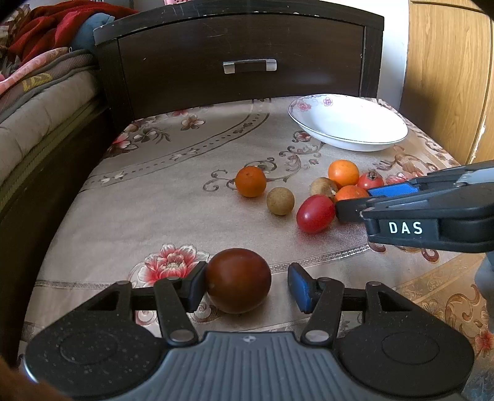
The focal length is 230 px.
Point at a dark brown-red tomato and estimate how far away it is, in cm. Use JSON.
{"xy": [237, 279], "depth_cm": 12.7}
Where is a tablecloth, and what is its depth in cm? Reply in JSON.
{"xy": [154, 191], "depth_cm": 24.4}
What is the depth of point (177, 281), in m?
0.11
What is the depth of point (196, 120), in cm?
36.6
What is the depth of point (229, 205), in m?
0.22
